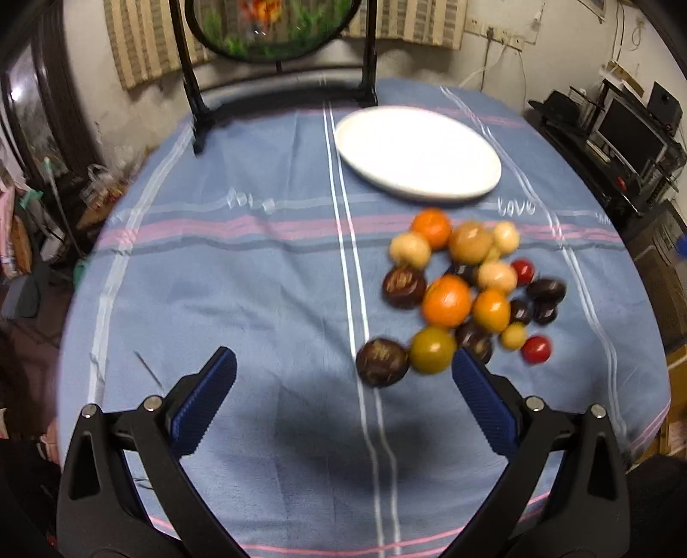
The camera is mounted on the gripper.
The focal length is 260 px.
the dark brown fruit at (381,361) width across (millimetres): 42
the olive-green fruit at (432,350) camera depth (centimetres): 19
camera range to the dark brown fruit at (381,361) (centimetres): 20
